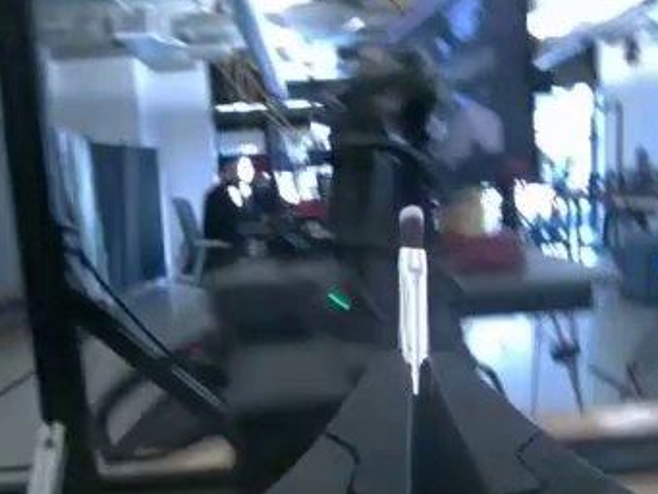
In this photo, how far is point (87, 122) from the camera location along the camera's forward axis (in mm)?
5046

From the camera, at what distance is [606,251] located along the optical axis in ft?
14.995

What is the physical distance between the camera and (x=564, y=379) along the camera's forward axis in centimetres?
127.0

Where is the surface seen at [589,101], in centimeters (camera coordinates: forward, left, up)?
(460.1, -192.9, 107.4)

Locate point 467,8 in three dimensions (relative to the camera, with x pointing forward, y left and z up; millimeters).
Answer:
(1075, -238, 404)

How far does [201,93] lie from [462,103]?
4.227m

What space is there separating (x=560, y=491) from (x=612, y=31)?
5141 mm

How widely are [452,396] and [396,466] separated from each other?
0.022m

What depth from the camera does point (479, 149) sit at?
103.9 centimetres

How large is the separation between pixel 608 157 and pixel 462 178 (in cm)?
398.4

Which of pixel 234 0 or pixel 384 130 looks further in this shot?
pixel 234 0

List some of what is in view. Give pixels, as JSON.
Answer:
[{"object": "loose makeup brush", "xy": [411, 301]}]

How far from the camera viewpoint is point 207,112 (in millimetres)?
5029

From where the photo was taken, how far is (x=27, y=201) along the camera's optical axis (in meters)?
0.563

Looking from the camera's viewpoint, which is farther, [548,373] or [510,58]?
[548,373]

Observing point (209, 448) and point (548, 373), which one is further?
point (548, 373)

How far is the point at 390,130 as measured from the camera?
43.3 cm

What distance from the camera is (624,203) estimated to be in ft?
14.831
